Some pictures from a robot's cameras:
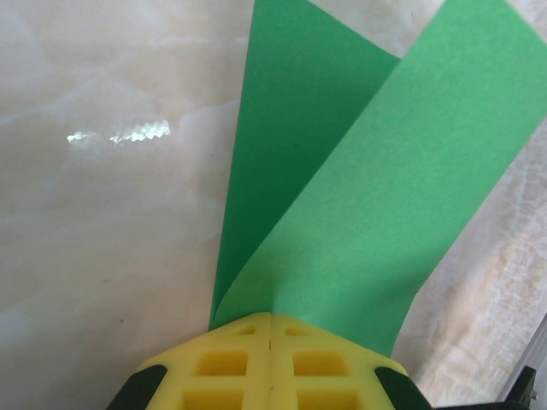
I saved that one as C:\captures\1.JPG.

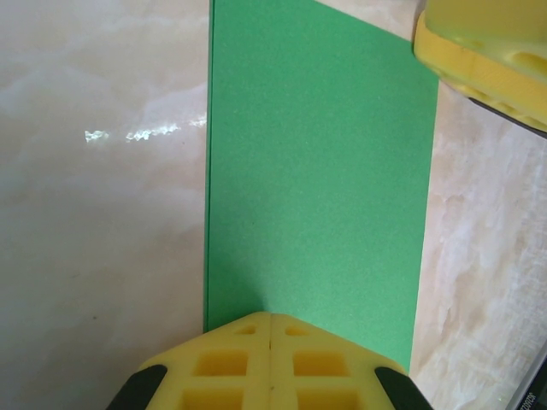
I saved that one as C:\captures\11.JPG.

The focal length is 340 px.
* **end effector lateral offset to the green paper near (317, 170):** 0.5 inches right.
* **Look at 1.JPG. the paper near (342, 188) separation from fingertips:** 1.8 inches.
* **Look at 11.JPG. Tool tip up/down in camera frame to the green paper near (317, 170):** Up.
